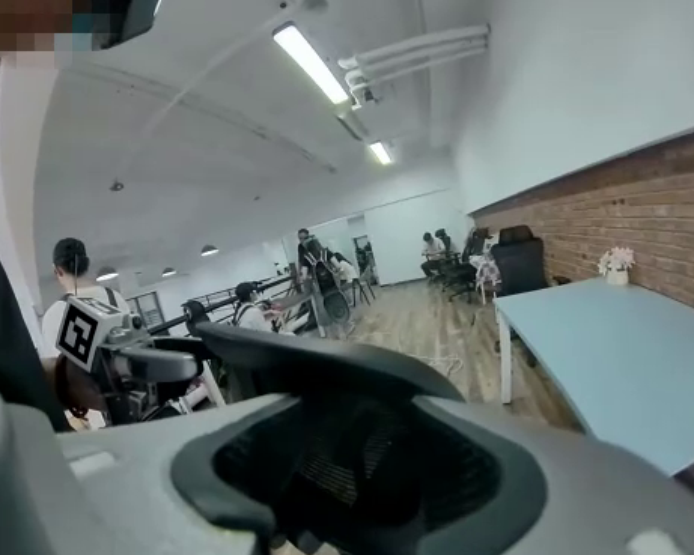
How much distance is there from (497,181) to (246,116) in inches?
139.29

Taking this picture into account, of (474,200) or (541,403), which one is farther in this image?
(474,200)

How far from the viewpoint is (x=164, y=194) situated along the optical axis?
4.023m

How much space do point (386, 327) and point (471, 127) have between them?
3225 mm

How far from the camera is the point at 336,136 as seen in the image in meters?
4.014

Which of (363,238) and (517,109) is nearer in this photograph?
(517,109)

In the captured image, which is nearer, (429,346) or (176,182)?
(429,346)

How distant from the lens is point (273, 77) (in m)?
2.124

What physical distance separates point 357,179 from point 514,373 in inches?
215.86

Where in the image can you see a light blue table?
(639, 351)

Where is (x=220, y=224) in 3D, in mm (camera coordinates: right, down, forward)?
(-3390, -1419, 5578)

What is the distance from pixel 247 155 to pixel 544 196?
460.1cm

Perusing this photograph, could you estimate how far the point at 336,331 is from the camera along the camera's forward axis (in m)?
3.639

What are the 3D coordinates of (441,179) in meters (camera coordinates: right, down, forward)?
(2.280, -2.386, 4.987)

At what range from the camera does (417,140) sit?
431.8 centimetres

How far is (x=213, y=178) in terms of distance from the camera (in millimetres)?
4252

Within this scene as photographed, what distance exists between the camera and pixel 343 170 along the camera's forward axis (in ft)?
18.885

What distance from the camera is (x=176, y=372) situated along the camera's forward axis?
7.67 inches
